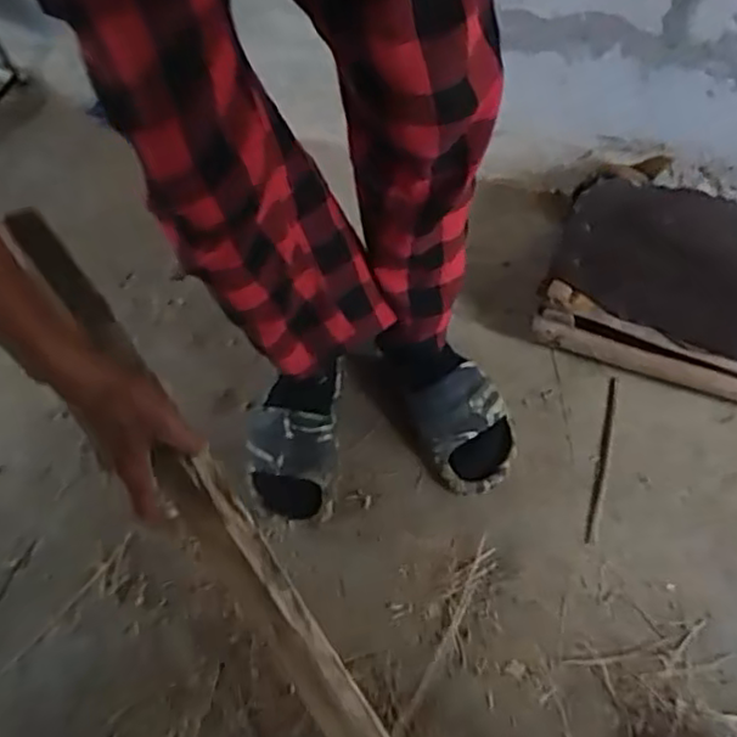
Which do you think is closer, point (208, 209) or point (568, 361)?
point (208, 209)

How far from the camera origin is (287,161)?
2.449ft

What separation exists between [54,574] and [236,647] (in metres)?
0.27

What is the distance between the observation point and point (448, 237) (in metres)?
0.82

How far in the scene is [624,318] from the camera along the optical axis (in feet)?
3.24

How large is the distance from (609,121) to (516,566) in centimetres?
70.2

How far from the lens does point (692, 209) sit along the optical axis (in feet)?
3.37

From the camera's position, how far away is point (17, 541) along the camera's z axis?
3.291ft

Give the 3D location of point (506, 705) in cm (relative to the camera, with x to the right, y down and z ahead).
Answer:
(15.9, 38.9, 83.0)

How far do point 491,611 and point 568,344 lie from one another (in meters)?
0.38

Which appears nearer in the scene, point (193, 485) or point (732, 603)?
point (193, 485)

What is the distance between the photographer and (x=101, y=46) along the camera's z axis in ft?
1.80

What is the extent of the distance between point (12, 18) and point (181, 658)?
1.26m

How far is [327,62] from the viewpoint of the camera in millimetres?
1300

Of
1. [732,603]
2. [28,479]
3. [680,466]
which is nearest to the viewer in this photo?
[732,603]

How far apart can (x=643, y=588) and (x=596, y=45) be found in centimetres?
75.3

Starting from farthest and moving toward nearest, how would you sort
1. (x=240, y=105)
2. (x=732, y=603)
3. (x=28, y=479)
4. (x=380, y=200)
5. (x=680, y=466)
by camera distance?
(x=28, y=479)
(x=680, y=466)
(x=732, y=603)
(x=380, y=200)
(x=240, y=105)

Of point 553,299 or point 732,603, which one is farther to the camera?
point 553,299

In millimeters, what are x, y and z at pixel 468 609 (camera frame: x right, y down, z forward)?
(123, 296, 888)

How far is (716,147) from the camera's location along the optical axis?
1.14m

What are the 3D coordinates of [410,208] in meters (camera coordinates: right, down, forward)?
(0.043, -0.164, 0.768)

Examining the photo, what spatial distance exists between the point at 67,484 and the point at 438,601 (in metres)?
0.53

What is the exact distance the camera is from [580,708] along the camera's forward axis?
0.82 metres
